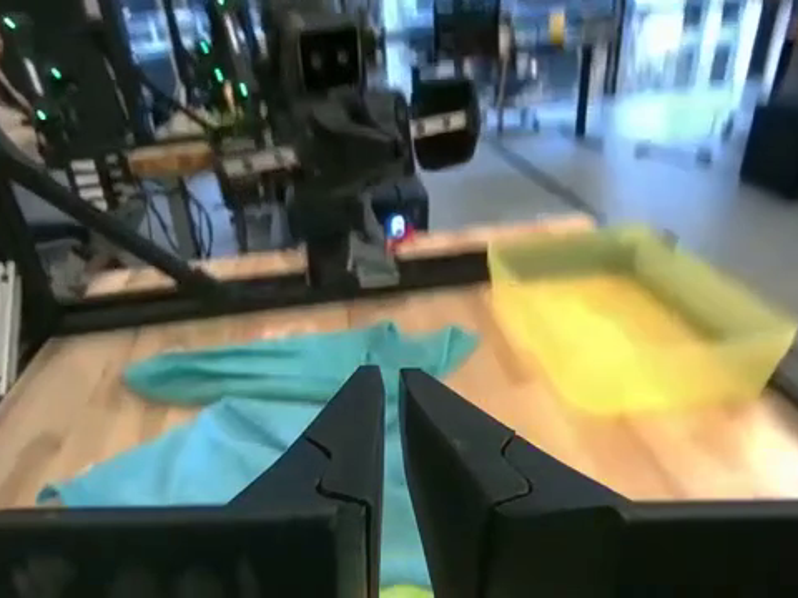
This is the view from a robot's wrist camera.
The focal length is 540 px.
Does the light blue microfiber towel near 263,382 lie closer than 9 inches to the tips of the claw? Yes or no?
no
